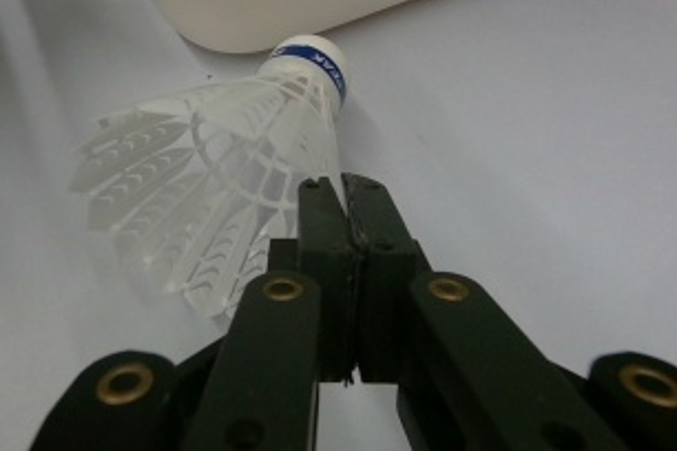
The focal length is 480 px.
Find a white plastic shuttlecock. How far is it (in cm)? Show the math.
Pixel: (200, 162)
Opposite edges: (129, 261), (315, 37)
Span in pixels = sqrt((315 - 129)**2 + (261 - 37)**2) = 291 px
Real span ~ 7.6 cm
Distance from the camera = focal length * real span / span in pixels = 480 * 7.6 / 291 = 12.5 cm
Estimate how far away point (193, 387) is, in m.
0.07
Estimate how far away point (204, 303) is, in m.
0.11
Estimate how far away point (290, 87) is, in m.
0.12
